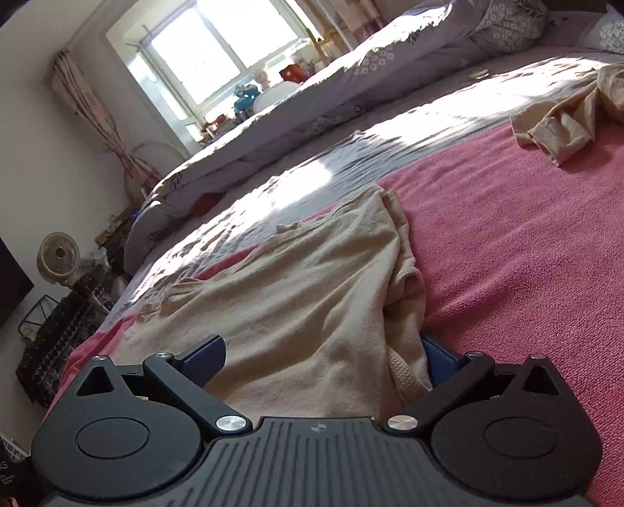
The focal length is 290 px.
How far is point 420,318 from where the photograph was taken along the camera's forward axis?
14.3 centimetres

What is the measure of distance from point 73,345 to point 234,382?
1.527 metres

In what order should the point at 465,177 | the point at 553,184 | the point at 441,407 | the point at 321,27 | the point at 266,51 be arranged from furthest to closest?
1. the point at 266,51
2. the point at 321,27
3. the point at 465,177
4. the point at 553,184
5. the point at 441,407

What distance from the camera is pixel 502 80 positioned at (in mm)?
415

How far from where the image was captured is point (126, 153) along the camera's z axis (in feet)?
6.358

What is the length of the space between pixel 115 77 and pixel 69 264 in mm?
1770

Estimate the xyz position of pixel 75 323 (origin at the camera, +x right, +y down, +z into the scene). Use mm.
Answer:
(-1285, 289, 1121)

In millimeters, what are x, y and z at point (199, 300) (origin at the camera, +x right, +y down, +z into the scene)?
(-124, 32, 285)

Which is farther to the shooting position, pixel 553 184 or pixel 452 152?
pixel 452 152

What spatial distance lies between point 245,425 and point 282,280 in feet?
0.635

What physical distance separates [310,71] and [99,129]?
5.972ft

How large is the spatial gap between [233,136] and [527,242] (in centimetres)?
88.7

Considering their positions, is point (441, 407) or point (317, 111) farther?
point (317, 111)

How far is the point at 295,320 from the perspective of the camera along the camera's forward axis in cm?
19.4

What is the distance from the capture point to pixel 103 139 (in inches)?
70.68

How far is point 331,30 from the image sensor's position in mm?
1581

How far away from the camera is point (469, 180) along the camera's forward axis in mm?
239

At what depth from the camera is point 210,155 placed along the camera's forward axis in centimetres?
84.3

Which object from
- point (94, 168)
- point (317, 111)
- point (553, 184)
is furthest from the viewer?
point (94, 168)

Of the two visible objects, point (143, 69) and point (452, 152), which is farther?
point (143, 69)

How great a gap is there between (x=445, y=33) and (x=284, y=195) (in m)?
0.693

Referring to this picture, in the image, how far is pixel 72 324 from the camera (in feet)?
3.628

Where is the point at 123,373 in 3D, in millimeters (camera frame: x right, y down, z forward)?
(-62, 33, 74)
